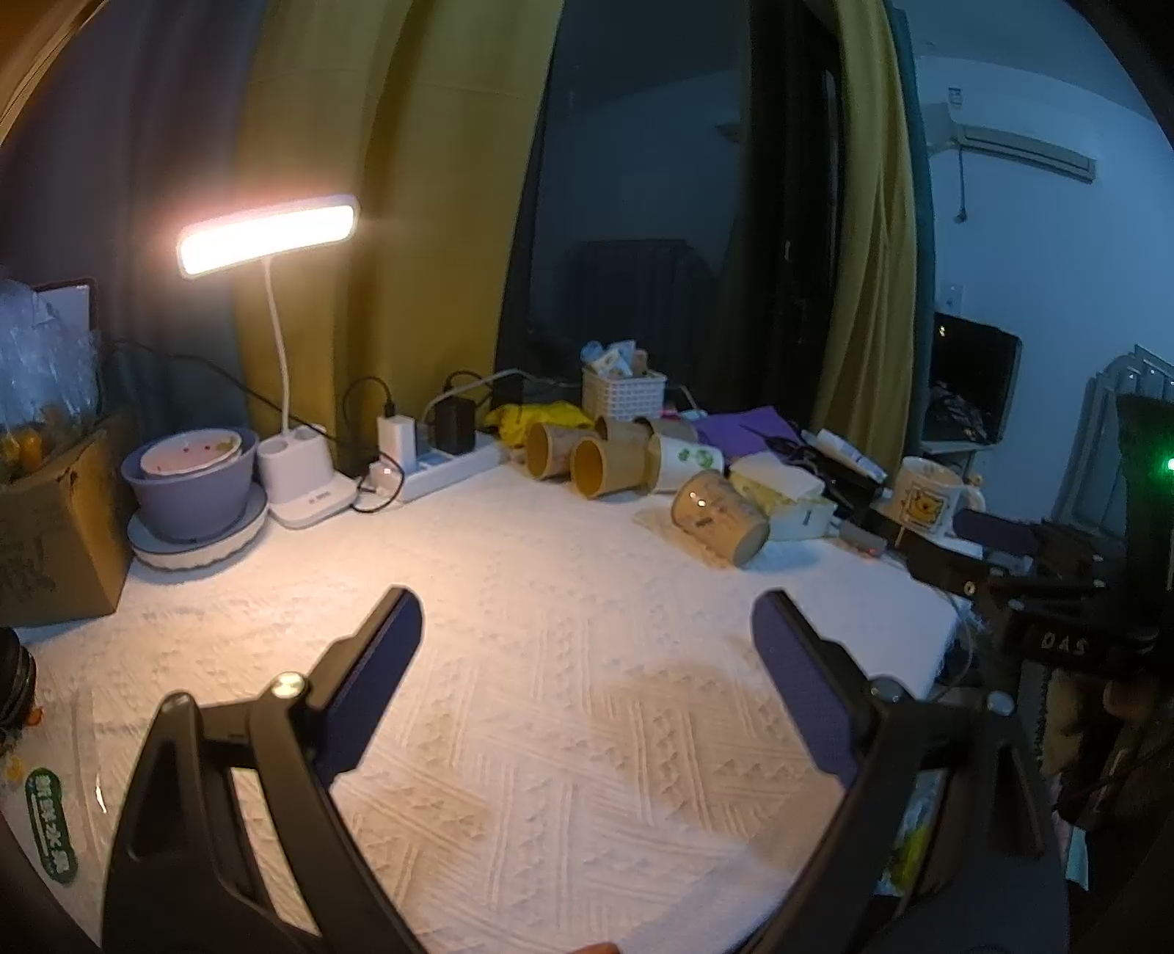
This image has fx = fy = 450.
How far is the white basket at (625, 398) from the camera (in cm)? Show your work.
Real span ≈ 11.9 cm
Opposite edges: (582, 393), (663, 396)
Span in the image = √((663 - 582)² + (396 - 393)²) = 81 px
Depth = focal length × real span / span in the image = 450 × 11.9 / 81 = 66.1 cm
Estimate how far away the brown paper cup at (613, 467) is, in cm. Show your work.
Real span ≈ 8.8 cm
Opposite edges: (571, 467), (643, 467)
Span in the image = 643 - 571 = 72 px
Depth = focal length × real span / span in the image = 450 × 8.8 / 72 = 55.0 cm
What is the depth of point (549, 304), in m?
0.671
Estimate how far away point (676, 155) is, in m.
0.776
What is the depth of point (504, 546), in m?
0.422
